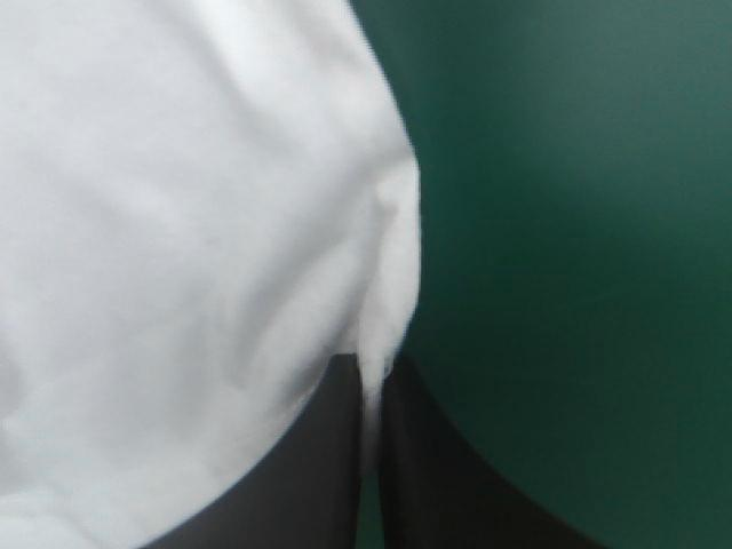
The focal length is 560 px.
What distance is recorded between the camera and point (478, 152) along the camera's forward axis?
105 millimetres

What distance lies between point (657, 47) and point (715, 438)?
8.6 cm

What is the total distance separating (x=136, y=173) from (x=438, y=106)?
0.198ft

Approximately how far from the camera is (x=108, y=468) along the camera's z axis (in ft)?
0.474

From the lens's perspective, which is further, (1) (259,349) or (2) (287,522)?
(1) (259,349)

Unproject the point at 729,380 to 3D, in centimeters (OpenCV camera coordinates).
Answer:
(7.6, 2.8, 11.9)

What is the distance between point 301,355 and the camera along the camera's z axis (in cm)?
12.3

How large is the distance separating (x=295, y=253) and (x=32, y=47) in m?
0.061

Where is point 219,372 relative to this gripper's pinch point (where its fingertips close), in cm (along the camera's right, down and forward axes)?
(-3.5, -0.4, 0.7)

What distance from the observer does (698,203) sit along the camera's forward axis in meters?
0.104

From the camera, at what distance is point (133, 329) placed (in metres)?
0.127

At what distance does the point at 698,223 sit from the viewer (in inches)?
4.18

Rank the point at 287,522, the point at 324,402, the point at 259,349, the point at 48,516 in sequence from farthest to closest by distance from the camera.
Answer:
the point at 48,516, the point at 259,349, the point at 324,402, the point at 287,522

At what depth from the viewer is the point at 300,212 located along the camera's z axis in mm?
110

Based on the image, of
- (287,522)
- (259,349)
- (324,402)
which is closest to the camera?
(287,522)

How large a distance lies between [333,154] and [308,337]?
41mm

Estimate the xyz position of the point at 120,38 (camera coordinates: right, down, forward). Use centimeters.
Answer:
(-4.4, -3.8, 10.2)

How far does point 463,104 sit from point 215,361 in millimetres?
78

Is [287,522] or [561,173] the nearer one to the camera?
[287,522]

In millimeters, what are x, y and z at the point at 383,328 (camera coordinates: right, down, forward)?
(4, 17, 119)

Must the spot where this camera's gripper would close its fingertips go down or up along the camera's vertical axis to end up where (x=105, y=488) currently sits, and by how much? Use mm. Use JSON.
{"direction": "down", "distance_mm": 30}

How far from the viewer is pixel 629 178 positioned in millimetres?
104

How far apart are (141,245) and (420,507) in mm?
79

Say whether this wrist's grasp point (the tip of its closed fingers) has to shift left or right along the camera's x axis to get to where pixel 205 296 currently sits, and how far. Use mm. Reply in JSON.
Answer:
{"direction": "left", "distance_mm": 36}

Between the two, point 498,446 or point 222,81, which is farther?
point 498,446

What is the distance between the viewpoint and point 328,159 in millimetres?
106

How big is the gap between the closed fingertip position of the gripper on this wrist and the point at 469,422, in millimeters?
27
